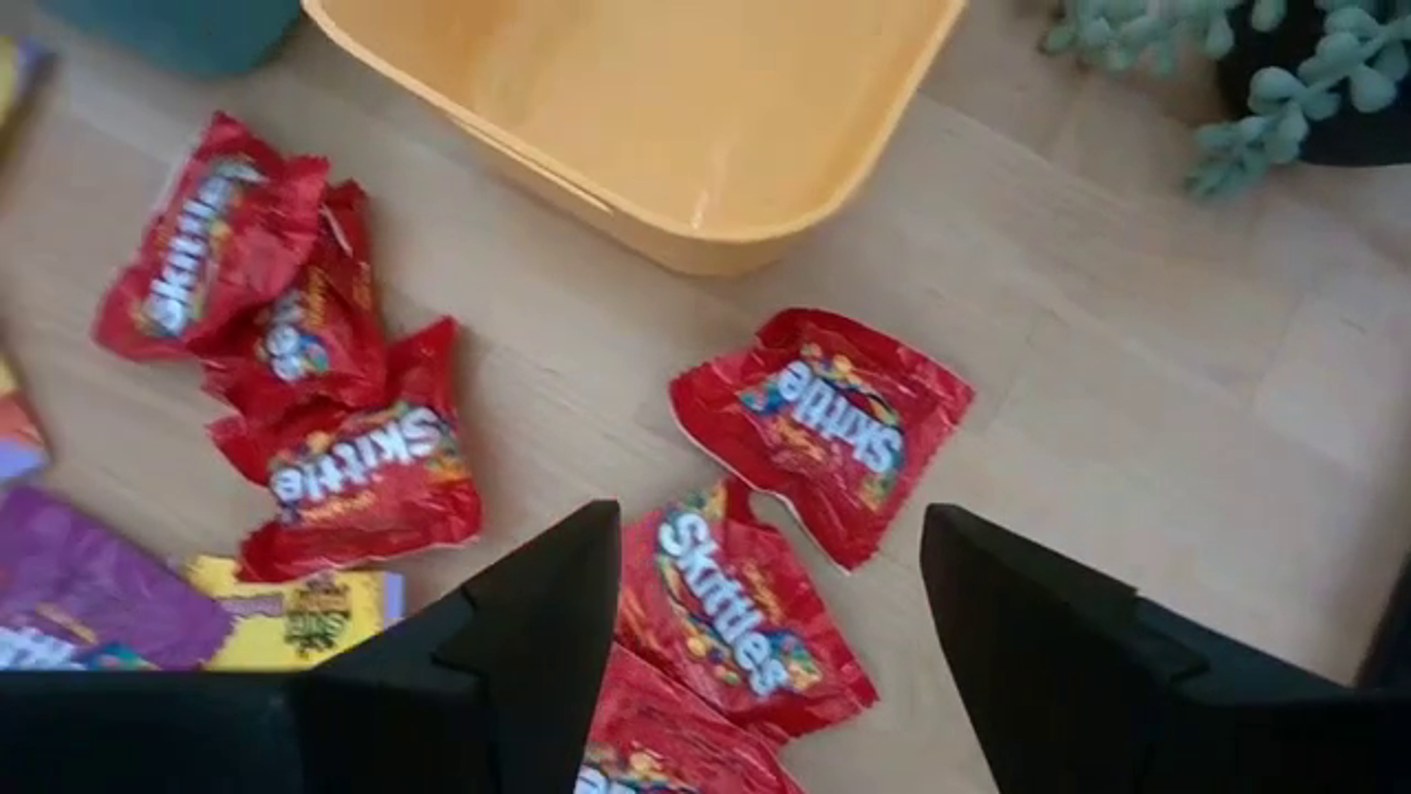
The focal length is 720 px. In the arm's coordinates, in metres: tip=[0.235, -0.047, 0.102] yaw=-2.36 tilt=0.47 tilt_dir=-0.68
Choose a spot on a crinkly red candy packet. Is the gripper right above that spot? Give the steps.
Crinkly red candy packet: pixel (722, 614)
Where the gripper would land: (758, 501)
Error right in the picture ≈ -0.010 m
Error up in the picture ≈ -0.033 m
Picture right, in the arm's axes = (cos(yaw), sin(yaw)) = (cos(-2.36), sin(-2.36)) = (-0.710, -0.704)
Picture up, in the arm's axes = (-sin(yaw), cos(yaw)) = (0.704, -0.710)
Move = error right × picture right + error up × picture up = -0.010 × (-0.710, -0.704) + (-0.033) × (0.704, -0.710) = (-0.016, 0.030) m
New position = tip + move = (0.235, -0.047) + (-0.016, 0.030) = (0.219, -0.017) m
Length of the move = √((-0.016)² + 0.030²) = 0.034 m
Lined up (within 0.02 m)? 0.034 ≥ 0.02, so no
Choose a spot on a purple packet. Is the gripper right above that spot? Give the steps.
Purple packet: pixel (100, 609)
Where the gripper would land: (758, 501)
Error right in the picture ≈ -0.192 m
Error up in the picture ≈ -0.033 m
Picture right, in the arm's axes = (cos(yaw), sin(yaw)) = (cos(-2.36), sin(-2.36)) = (-0.710, -0.704)
Picture up, in the arm's axes = (-sin(yaw), cos(yaw)) = (0.704, -0.710)
Move = error right × picture right + error up × picture up = -0.192 × (-0.710, -0.704) + (-0.033) × (0.704, -0.710) = (0.113, 0.159) m
New position = tip + move = (0.235, -0.047) + (0.113, 0.159) = (0.348, 0.112) m
Length of the move = √(0.113² + 0.159²) = 0.195 m
Lined up (within 0.02 m)? 0.195 ≥ 0.02, so no
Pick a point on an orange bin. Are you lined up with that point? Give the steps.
Orange bin: pixel (688, 117)
Where the gripper would land: (758, 501)
Error right in the picture ≈ -0.022 m
Error up in the picture ≈ 0.123 m
Picture right, in the arm's axes = (cos(yaw), sin(yaw)) = (cos(-2.36), sin(-2.36)) = (-0.710, -0.704)
Picture up, in the arm's axes = (-sin(yaw), cos(yaw)) = (0.704, -0.710)
Move = error right × picture right + error up × picture up = -0.022 × (-0.710, -0.704) + 0.123 × (0.704, -0.710) = (0.102, -0.072) m
New position = tip + move = (0.235, -0.047) + (0.102, -0.072) = (0.337, -0.119) m
Length of the move = √(0.102² + (-0.072)²) = 0.125 m
Lined up (within 0.02 m)? 0.125 ≥ 0.02, so no
